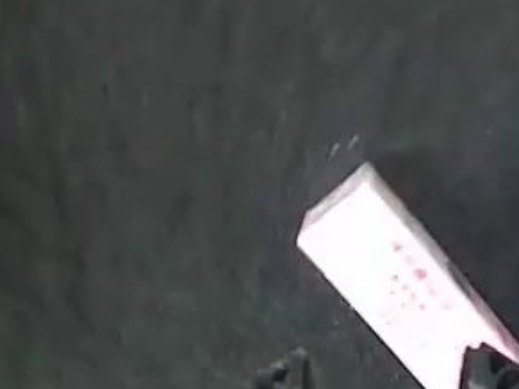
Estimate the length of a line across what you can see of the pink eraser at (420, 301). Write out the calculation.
Actual span ~ 1.9 cm
Edges: (379, 338), (457, 270)
Span in the image = sqrt((457 - 379)**2 + (338 - 270)**2) = 103 px
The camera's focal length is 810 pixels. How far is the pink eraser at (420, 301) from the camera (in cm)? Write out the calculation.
Depth = focal length * actual span / span in the image = 810 * 1.9 / 103 = 14.9 cm
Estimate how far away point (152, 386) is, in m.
0.164
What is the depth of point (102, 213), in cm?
15.3
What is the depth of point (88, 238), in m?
0.154
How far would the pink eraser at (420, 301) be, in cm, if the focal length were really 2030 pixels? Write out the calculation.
Depth = focal length * actual span / span in the image = 2030 * 1.9 / 103 = 37.4 cm
